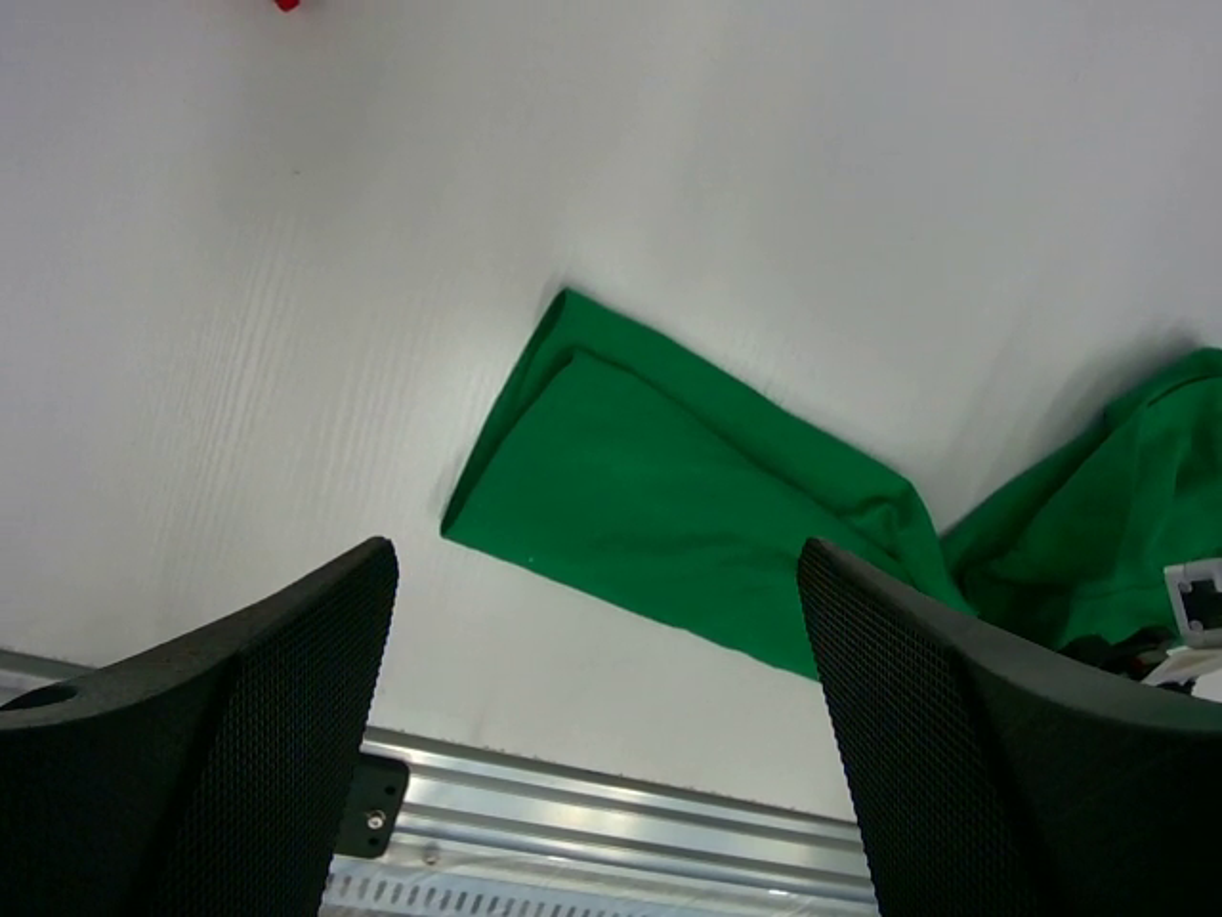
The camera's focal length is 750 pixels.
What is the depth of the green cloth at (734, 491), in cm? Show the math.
Real size ≈ 14.4 cm
Edge pixels: (671, 624), (776, 405)
Size in the image = √((776 − 671)² + (624 − 405)²) = 243 px
Depth = focal length × real size / size in the image = 750 × 14.4 / 243 = 44.4 cm
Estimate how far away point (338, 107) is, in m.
0.35
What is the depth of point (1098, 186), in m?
0.42
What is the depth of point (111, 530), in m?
0.39
